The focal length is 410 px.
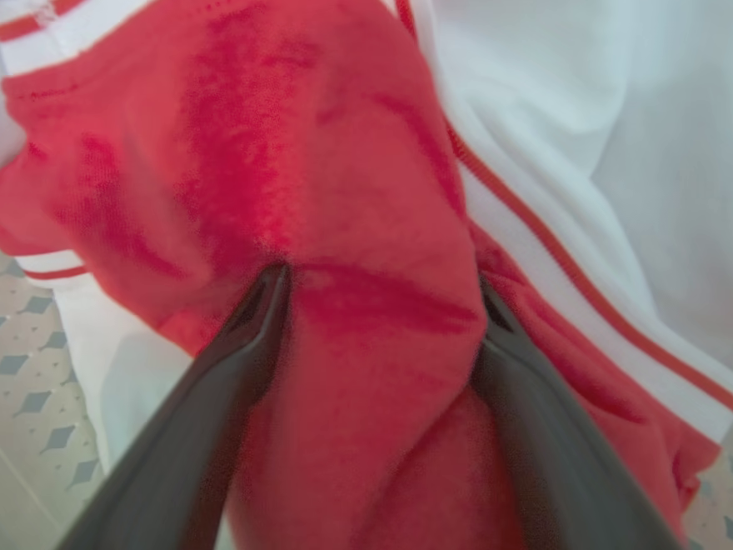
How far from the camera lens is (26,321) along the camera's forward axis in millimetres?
114

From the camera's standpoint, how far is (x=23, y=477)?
10.2 centimetres

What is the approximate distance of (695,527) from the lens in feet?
0.358

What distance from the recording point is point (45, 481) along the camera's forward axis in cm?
10.5

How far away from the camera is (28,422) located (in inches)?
4.22

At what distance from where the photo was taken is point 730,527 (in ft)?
0.344

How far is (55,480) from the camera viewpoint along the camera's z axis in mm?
107

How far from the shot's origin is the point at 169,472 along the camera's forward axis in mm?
59
